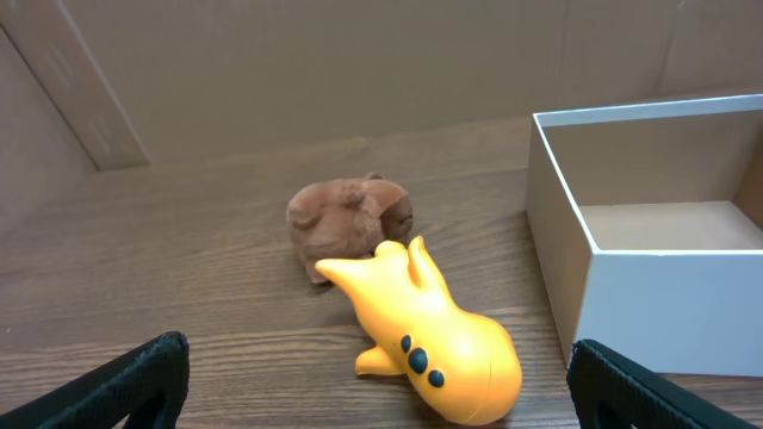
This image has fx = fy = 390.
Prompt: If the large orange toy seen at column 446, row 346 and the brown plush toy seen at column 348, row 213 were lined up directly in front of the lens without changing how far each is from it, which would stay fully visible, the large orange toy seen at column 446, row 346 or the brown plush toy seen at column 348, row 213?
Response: the large orange toy

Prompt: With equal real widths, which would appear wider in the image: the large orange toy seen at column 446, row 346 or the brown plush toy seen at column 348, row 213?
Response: the large orange toy

